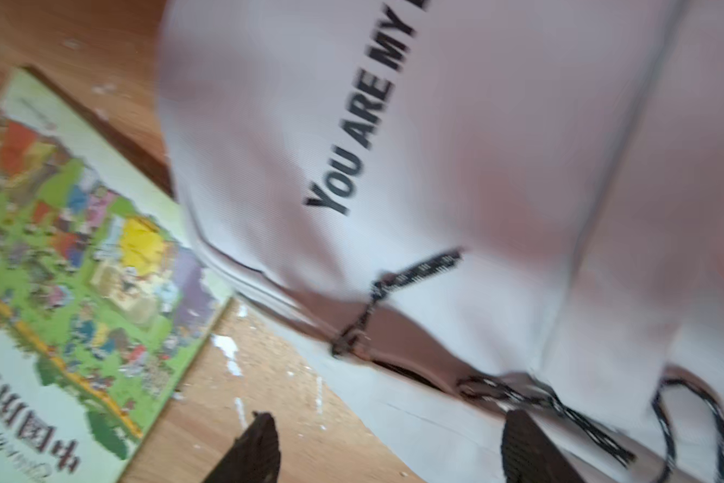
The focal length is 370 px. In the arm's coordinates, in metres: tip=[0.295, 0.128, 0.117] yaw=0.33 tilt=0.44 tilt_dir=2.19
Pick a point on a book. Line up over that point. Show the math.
Book: pixel (65, 305)
Spot straight below the gripper: (412, 316)
Offset right in the picture ≈ -0.216 m
Offset up in the picture ≈ -0.005 m (measured in the arm's xy plane; from this camera angle, the point appears above the landing spot)
Picture right, in the arm's axes = (cos(yaw), sin(yaw)) = (cos(0.33), sin(0.33)) = (0.946, 0.324)
Picture up, in the arm's axes = (-sin(yaw), cos(yaw)) = (-0.324, 0.946)
Move = offset right × picture right + offset up × picture up = -0.216 × (0.946, 0.324) + (-0.005) × (-0.324, 0.946) = (-0.203, -0.075) m
New position = tip + move = (0.295, 0.128) + (-0.203, -0.075) = (0.092, 0.053) m
Distance to move = √((-0.203)² + (-0.075)²) = 0.216 m
Already lined up (within 0.02 m)? 0.216 ≥ 0.02, so no
